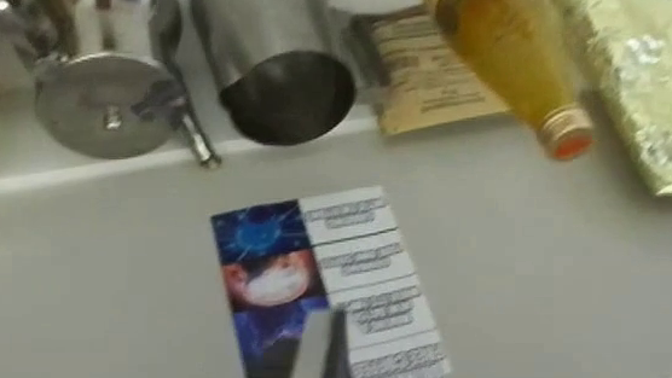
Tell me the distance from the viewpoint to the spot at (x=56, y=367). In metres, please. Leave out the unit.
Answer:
0.574
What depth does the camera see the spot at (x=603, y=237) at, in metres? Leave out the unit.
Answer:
0.651
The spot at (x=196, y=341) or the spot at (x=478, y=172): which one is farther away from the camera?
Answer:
spot at (x=478, y=172)
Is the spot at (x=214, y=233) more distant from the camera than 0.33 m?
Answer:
Yes
